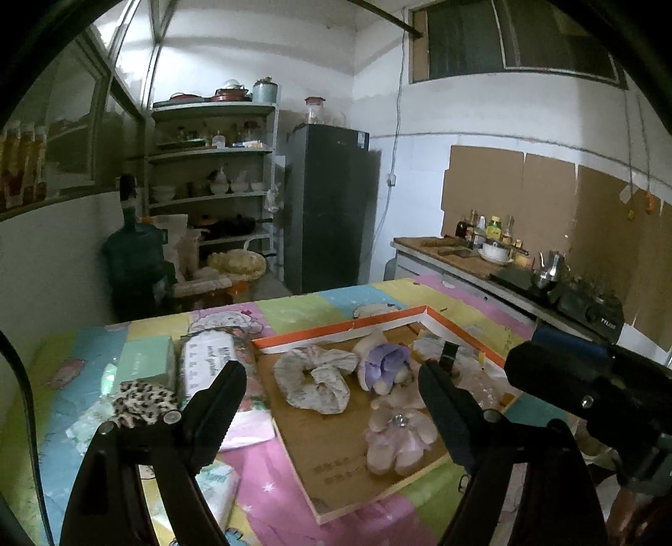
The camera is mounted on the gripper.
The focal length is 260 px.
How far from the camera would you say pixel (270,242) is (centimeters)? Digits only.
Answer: 205
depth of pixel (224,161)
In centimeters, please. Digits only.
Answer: 177
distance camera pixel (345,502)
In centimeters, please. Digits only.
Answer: 16
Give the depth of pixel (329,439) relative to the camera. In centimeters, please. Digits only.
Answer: 22
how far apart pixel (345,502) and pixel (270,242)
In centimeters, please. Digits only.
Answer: 205
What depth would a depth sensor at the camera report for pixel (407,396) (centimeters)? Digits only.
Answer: 23
